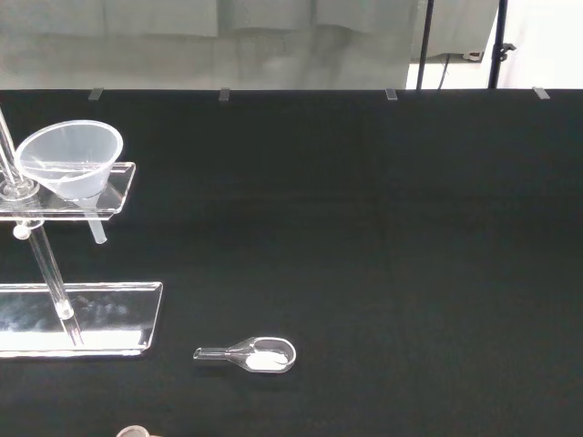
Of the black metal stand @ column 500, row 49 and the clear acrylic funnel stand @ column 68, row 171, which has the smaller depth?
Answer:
the clear acrylic funnel stand
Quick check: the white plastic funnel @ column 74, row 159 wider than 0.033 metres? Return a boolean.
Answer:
true
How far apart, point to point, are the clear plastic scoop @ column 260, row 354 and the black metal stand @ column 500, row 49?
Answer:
0.996 metres
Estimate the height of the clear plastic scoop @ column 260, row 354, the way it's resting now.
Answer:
0.015 metres
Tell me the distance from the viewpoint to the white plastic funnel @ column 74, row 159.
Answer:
0.517 metres
